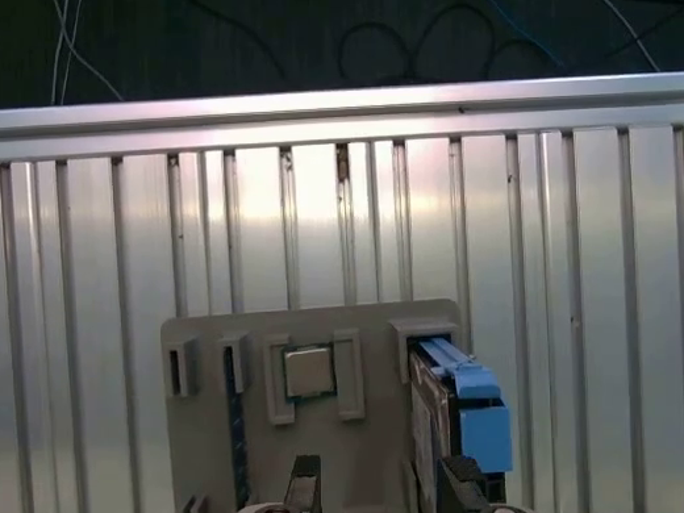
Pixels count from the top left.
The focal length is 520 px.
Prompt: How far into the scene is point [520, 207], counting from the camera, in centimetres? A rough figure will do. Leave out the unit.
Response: 37

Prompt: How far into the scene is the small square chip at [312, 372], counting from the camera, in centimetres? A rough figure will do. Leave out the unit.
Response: 35

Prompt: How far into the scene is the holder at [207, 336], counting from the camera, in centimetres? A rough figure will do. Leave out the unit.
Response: 36

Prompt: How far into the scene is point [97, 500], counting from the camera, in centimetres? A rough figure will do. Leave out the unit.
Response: 36

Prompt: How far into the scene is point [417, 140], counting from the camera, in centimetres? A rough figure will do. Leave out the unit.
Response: 37

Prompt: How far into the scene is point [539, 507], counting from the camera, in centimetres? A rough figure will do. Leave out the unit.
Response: 36

